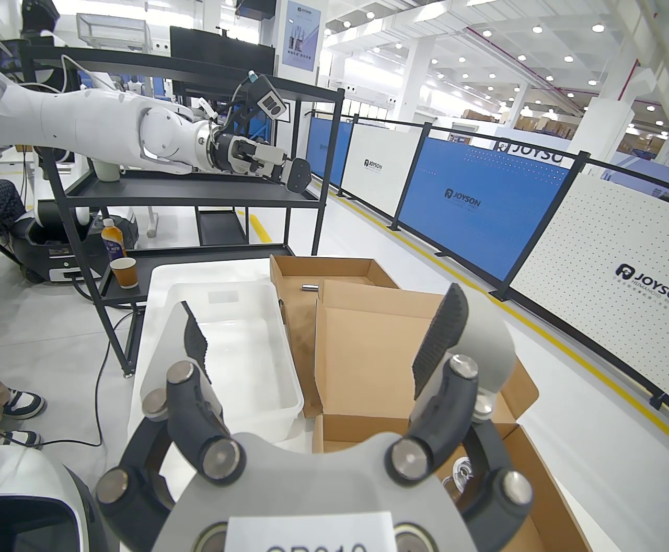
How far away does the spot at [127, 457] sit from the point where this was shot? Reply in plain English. Relative to the camera, the spot at [127, 457] sits at a depth of 6 cm.
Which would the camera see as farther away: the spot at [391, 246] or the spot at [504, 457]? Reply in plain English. When the spot at [391, 246] and the spot at [504, 457] are compared by camera distance, the farther is the spot at [391, 246].
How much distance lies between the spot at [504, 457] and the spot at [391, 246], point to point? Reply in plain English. Measured point to point, the spot at [504, 457] and the spot at [391, 246] are 252 cm apart.
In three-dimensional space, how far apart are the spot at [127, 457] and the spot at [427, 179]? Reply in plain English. The spot at [427, 179] lies at a distance from the spot at [127, 457] of about 287 cm.
